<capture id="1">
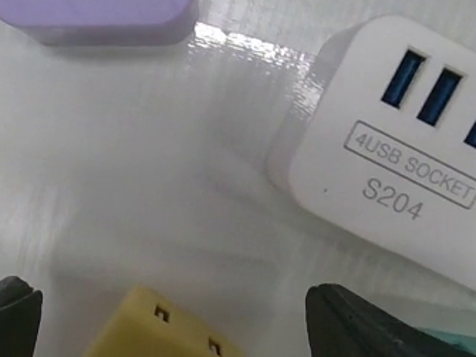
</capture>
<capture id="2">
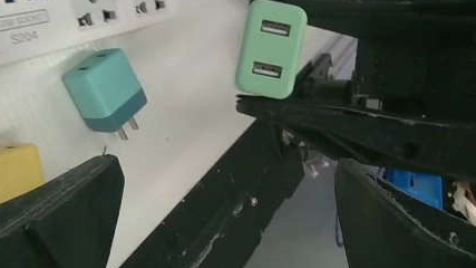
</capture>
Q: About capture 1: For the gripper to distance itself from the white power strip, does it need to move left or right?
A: Left.
